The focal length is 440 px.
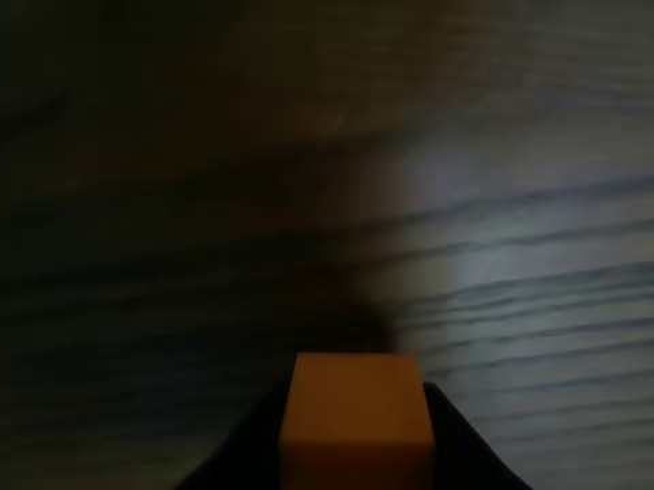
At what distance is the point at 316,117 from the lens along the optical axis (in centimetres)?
9.3

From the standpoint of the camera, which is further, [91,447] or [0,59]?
[91,447]

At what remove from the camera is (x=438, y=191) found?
9.9cm

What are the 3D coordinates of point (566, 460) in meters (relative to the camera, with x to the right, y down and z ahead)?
(0.069, 0.062, 0.122)

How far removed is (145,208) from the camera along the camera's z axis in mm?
98

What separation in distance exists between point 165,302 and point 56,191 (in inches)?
1.30

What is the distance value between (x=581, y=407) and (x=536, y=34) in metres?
0.10

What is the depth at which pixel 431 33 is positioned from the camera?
8.9cm

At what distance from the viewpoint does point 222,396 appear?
0.368 ft

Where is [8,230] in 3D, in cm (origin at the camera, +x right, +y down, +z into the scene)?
(-6.9, -0.3, 9.9)

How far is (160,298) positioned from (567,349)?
0.10 m

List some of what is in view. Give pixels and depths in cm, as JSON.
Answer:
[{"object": "orange cube", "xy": [356, 402], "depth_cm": 8.1}]

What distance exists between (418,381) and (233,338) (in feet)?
0.15

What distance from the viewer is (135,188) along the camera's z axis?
0.318ft

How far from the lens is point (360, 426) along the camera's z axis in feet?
0.25

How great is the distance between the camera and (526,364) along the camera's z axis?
0.370 feet
